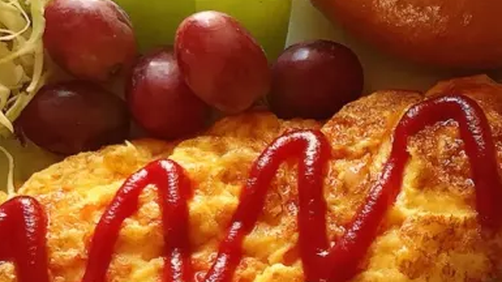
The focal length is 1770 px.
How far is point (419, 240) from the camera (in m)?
0.385
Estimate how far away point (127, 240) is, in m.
0.391
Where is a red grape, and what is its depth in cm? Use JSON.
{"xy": [73, 118], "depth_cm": 41.5}
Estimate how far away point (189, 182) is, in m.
0.397
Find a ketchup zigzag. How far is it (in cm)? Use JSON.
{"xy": [176, 268], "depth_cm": 38.6}
